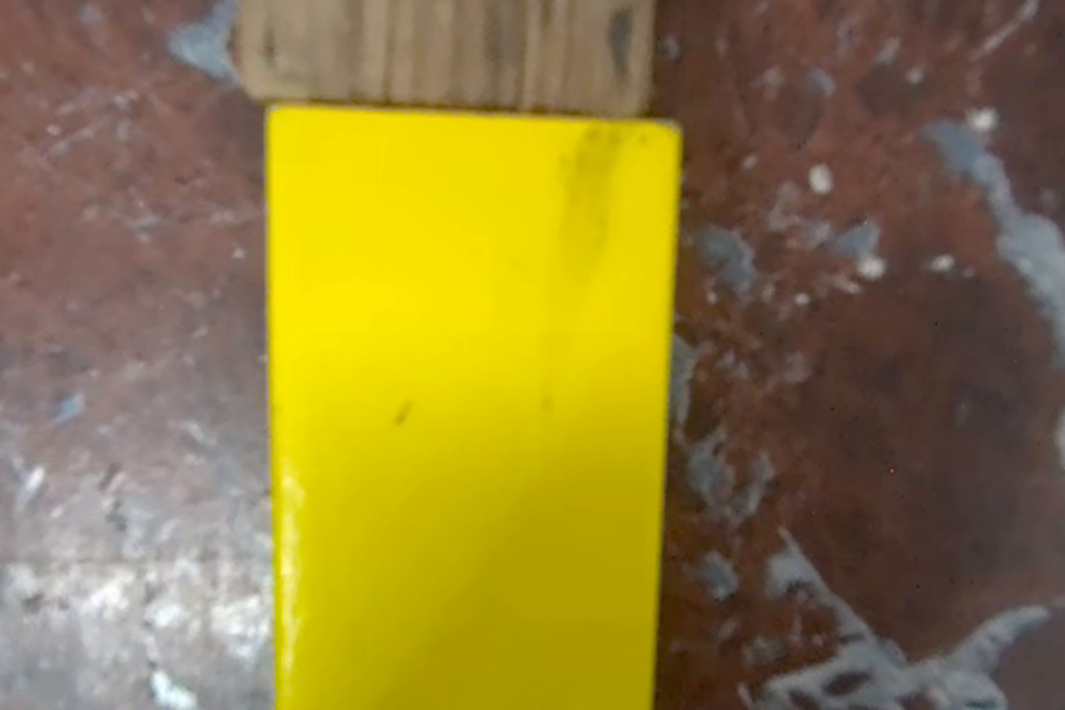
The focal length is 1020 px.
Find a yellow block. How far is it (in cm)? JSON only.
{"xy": [467, 239], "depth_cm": 7.4}
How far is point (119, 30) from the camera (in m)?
0.087
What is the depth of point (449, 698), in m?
0.080
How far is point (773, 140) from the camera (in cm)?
8.7
